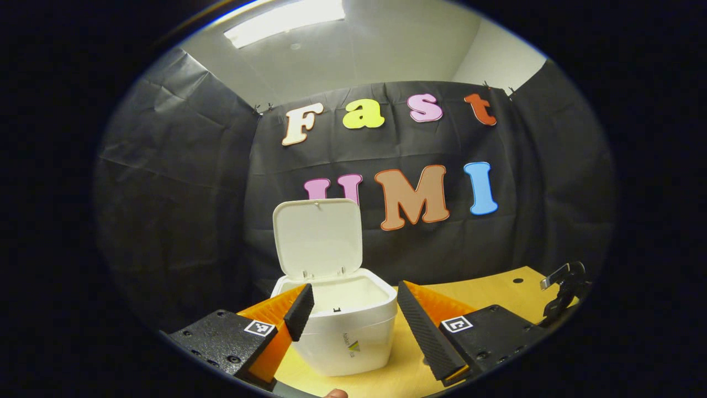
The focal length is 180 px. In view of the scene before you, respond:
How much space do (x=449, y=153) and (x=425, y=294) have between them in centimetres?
77.0

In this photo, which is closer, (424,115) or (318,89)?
(424,115)

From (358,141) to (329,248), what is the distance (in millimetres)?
638

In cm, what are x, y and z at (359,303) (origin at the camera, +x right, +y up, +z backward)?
(1.5, -27.8, -34.9)

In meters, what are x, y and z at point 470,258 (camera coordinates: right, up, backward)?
(0.550, -0.308, -0.644)

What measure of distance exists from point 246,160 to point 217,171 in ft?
0.841

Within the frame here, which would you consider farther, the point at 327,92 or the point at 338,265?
the point at 327,92

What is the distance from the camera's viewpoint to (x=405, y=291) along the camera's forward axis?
0.120 meters

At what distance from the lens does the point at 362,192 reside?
30.79 inches

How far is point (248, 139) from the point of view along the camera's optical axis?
2.856 ft

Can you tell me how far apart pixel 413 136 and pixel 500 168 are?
467mm

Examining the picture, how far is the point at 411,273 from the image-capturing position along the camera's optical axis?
2.369 feet

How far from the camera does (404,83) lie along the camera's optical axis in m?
0.778

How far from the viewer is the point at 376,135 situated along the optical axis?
790 millimetres

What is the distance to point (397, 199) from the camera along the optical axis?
73.5cm

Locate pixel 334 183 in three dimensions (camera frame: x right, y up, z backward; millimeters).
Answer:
(-88, 90, -814)

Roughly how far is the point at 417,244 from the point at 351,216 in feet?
1.624

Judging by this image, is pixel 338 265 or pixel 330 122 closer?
pixel 338 265

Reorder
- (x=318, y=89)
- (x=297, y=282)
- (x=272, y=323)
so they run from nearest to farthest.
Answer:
1. (x=272, y=323)
2. (x=297, y=282)
3. (x=318, y=89)

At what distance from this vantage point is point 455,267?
0.667 metres

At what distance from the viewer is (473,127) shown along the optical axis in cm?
64.5

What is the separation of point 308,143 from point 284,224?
0.685 meters

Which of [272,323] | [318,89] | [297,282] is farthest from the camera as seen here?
[318,89]
